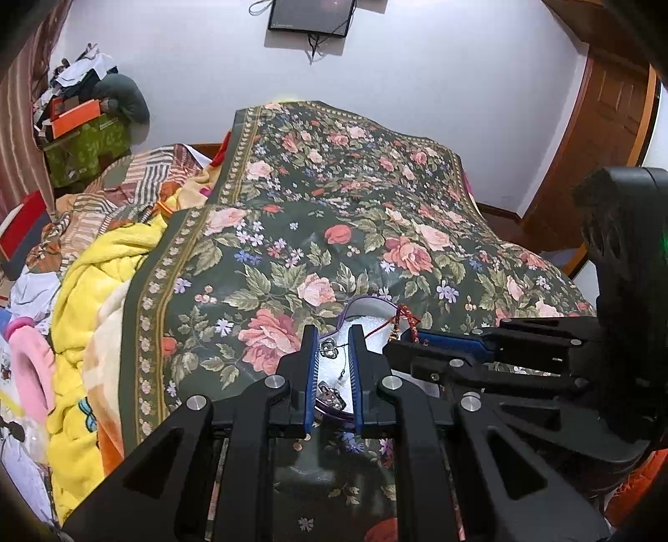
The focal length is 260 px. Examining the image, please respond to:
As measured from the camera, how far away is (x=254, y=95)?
1.123 m

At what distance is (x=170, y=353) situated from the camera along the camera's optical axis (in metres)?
0.163

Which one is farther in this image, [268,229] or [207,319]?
[268,229]

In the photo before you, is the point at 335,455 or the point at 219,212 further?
the point at 219,212

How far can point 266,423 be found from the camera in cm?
6.1

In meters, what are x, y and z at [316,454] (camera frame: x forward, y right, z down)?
(0.131, -0.012, 0.118)

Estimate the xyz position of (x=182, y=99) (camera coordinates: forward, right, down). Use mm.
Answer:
(1021, -863, -959)

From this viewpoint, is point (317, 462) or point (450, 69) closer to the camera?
point (317, 462)

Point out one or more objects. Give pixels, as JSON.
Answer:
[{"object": "small silver charm", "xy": [329, 348]}]

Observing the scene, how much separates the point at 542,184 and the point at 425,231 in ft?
7.249

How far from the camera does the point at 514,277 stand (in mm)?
304

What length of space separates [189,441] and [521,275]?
412mm

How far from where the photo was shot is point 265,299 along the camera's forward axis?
216 millimetres

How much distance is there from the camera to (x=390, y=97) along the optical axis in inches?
48.44

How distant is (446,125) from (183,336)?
176.8cm

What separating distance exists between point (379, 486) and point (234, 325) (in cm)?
15.7

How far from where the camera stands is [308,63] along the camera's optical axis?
40.94 inches

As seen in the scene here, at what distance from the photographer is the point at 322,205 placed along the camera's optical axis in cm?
31.4
